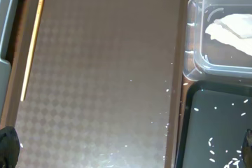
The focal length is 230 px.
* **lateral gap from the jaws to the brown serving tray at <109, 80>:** left: 0.033 m
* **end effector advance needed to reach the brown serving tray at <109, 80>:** 0.266 m
